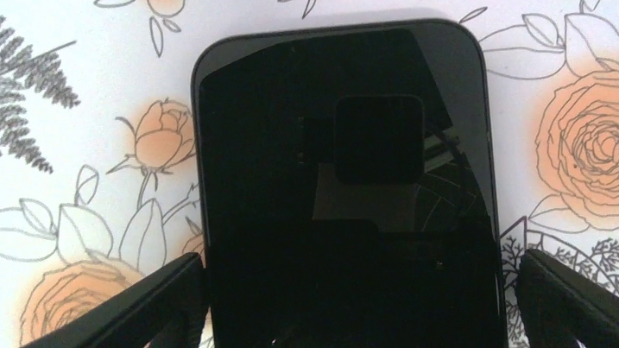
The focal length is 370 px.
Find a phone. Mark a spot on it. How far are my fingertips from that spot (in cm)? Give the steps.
Where the fingertips would meet: at (365, 276), depth ≈ 9.5 cm
Phone: at (347, 188), depth ≈ 9.3 cm
Forward = object depth − fingertip depth = 9.3 − 9.5 = -0.2 cm
Right of the fingertips ≈ -0.5 cm
Down from the fingertips ≈ -2.3 cm
Straight-line distance = √(forward² + right² + down²) = √((-0.2)² + (-0.5)² + (-2.3)²) = 2.4 cm
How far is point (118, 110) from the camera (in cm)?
9.7
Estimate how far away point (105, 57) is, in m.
0.097
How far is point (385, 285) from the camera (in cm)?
9.4
